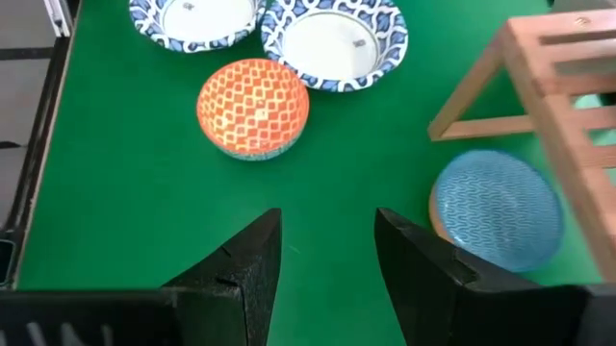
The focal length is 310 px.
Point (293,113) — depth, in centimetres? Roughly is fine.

Roughly 34cm.

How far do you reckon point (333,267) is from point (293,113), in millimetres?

Straight line: 168mm.

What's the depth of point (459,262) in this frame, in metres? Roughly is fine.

Estimated at 0.07m.

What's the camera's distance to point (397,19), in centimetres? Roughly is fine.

About 42cm.

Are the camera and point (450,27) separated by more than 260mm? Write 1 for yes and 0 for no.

1

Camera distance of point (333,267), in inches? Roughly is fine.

13in, roughly.

